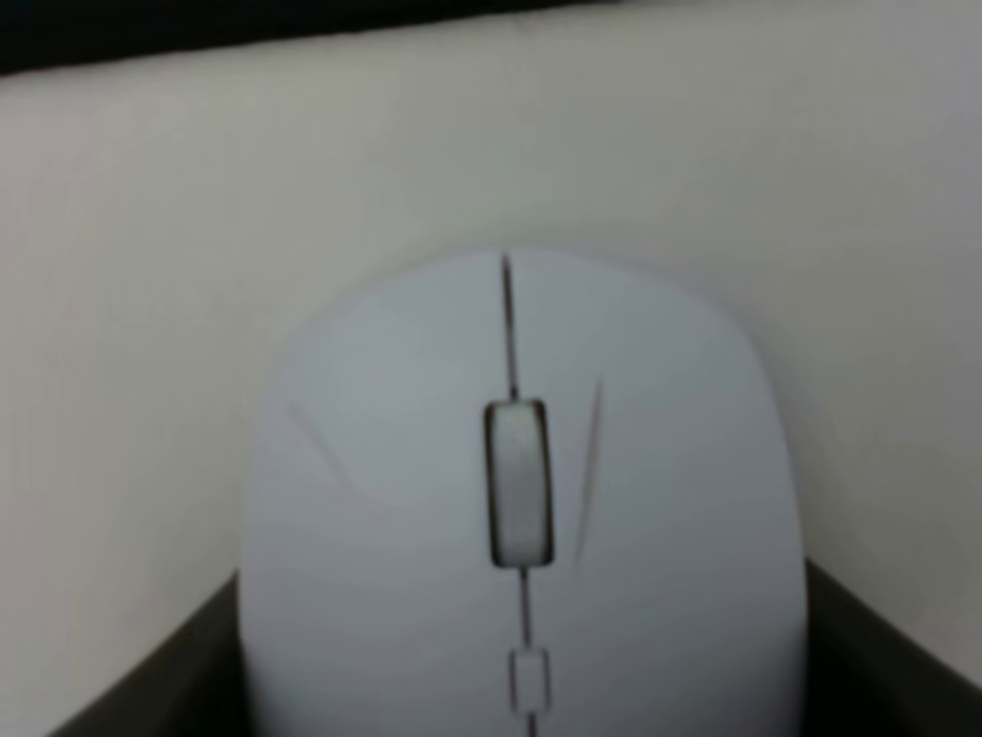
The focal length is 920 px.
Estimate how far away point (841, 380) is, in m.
0.11
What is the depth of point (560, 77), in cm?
10.5
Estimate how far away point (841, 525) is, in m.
0.12
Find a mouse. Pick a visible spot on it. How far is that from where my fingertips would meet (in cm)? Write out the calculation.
Where the fingertips would meet: at (524, 612), depth: about 12.0 cm
Mouse: at (523, 502), depth: about 9.1 cm
Forward = object depth - fingertip depth = 9.1 - 12.0 = -2.9 cm
Right of the fingertips: about -0.1 cm
Down from the fingertips: about -1.8 cm
Straight-line distance = sqrt(forward^2 + right^2 + down^2) = sqrt((-2.9)^2 + (-0.1)^2 + (-1.8)^2) = 3.4 cm
